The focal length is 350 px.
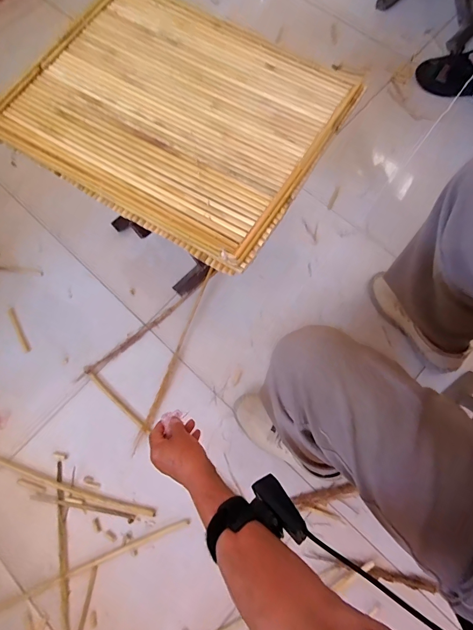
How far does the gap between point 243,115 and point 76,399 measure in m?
0.620

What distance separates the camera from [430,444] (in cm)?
33.2

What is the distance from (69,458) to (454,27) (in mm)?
1345

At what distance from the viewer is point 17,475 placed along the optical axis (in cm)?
68.8

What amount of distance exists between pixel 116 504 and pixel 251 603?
18.89 inches

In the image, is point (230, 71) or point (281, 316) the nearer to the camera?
point (230, 71)

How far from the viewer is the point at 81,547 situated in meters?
0.662

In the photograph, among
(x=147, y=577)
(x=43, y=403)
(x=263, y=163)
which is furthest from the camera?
(x=43, y=403)

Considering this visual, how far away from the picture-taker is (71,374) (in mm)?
744

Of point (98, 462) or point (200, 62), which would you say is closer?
point (200, 62)

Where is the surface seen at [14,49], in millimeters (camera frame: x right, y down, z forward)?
(-619, -741, 951)

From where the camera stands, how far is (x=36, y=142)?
1.668 ft

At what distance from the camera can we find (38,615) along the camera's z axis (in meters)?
0.642

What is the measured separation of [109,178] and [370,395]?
0.434 metres

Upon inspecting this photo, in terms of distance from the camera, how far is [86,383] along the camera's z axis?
0.740 metres

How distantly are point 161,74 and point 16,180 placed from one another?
50.9 centimetres

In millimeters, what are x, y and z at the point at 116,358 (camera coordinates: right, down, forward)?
(-255, 91, 748)

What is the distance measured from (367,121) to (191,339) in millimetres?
726

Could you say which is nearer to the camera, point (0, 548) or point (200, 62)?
point (200, 62)

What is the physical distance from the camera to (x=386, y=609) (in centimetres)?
61.8

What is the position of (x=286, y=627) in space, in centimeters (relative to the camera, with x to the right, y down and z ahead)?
(3.6, 22.5, 26.3)

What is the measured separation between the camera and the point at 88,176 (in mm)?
491

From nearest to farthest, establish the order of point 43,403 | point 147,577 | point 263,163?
point 263,163 → point 147,577 → point 43,403
